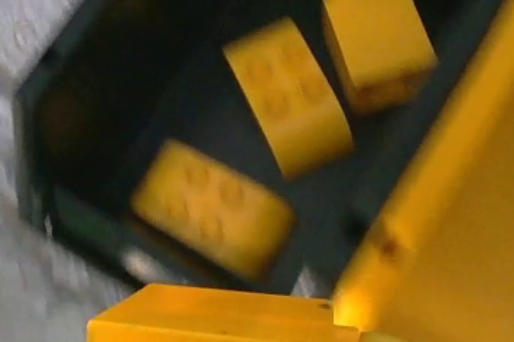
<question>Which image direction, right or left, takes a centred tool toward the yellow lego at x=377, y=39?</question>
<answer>right</answer>
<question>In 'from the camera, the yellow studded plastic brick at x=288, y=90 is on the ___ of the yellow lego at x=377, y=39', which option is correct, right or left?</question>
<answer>left</answer>
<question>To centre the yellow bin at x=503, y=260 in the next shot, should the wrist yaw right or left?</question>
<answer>right</answer>
